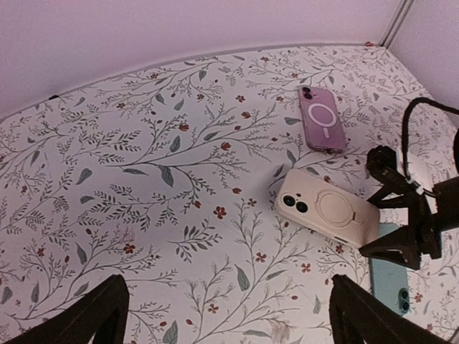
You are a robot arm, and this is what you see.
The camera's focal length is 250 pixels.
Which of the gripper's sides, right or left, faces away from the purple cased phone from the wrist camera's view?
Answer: left
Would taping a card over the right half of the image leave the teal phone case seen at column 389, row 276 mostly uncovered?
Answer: no
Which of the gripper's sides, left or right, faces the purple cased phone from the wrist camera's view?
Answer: right
